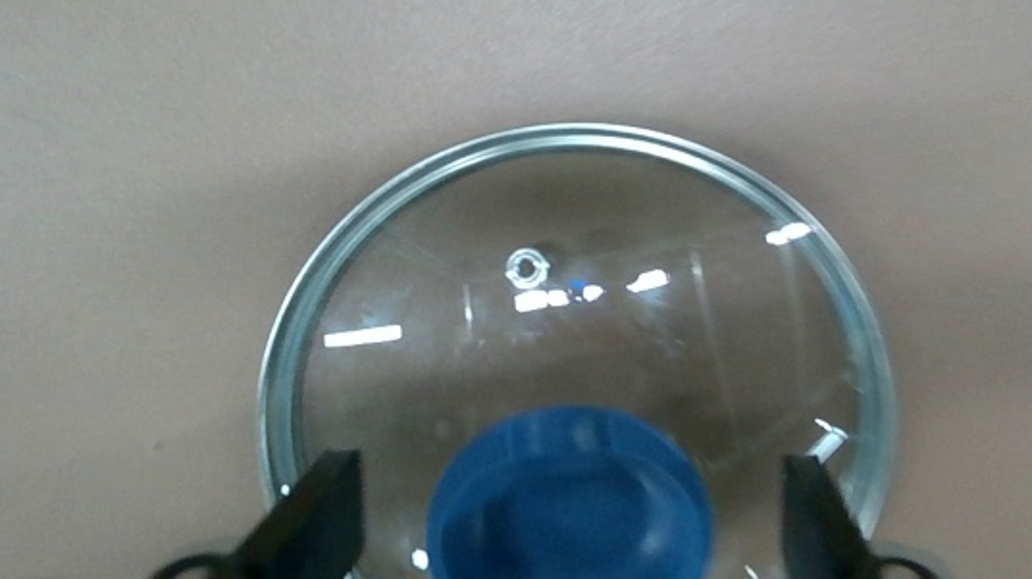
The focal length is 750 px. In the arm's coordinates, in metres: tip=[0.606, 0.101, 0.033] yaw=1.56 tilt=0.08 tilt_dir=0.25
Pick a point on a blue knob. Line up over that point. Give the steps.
Blue knob: pixel (570, 516)
Going straight down, the gripper lands at: (575, 471)
Gap right in the picture ≈ -0.001 m
Gap up in the picture ≈ -0.006 m
Picture right, in the arm's axes = (cos(yaw), sin(yaw)) = (cos(1.56), sin(1.56)) = (0.011, 1.000)
Picture up, in the arm's axes = (-sin(yaw), cos(yaw)) = (-1.000, 0.011)
Move = gap right × picture right + gap up × picture up = -0.001 × (0.011, 1.000) + (-0.006) × (-1.000, 0.011) = (0.006, -0.001) m
New position = tip + move = (0.606, 0.101) + (0.006, -0.001) = (0.612, 0.100) m
Distance to move = √(0.006² + (-0.001)²) = 0.006 m
Lined up already (within 0.02 m)? 0.006 < 0.02, so yes
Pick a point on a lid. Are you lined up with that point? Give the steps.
Lid: pixel (622, 268)
Going straight down, the gripper lands at: (575, 471)
Gap right in the picture ≈ 0.012 m
Gap up in the picture ≈ 0.034 m
Picture right, in the arm's axes = (cos(yaw), sin(yaw)) = (cos(1.56), sin(1.56)) = (0.011, 1.000)
Picture up, in the arm's axes = (-sin(yaw), cos(yaw)) = (-1.000, 0.011)
Move = gap right × picture right + gap up × picture up = 0.012 × (0.011, 1.000) + 0.034 × (-1.000, 0.011) = (-0.034, 0.012) m
New position = tip + move = (0.606, 0.101) + (-0.034, 0.012) = (0.572, 0.113) m
Distance to move = √((-0.034)² + 0.012²) = 0.036 m
Lined up (within 0.02 m)? 0.036 ≥ 0.02, so no
